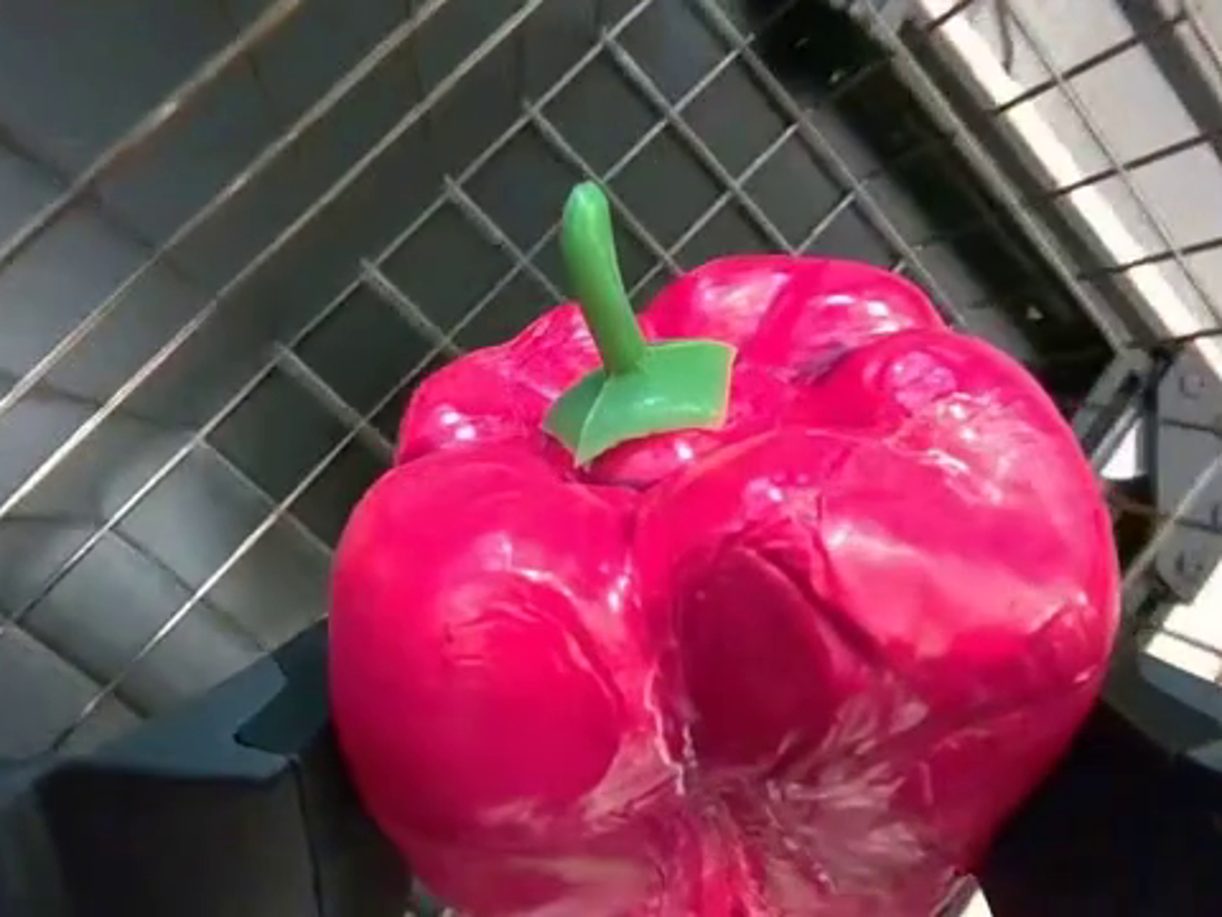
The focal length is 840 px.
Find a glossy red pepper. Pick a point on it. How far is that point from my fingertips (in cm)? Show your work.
Where the fingertips would meet: at (709, 602), depth: about 10.9 cm
Glossy red pepper: at (726, 612), depth: about 6.4 cm
Ahead = object depth - fingertip depth = 6.4 - 10.9 = -4.5 cm
Right of the fingertips: about -0.3 cm
Down from the fingertips: about -0.7 cm
Distance = sqrt(ahead^2 + right^2 + down^2) = sqrt((-4.5)^2 + (-0.3)^2 + (-0.7)^2) = 4.6 cm
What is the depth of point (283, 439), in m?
0.202
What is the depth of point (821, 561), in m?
0.061
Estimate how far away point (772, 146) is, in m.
0.236
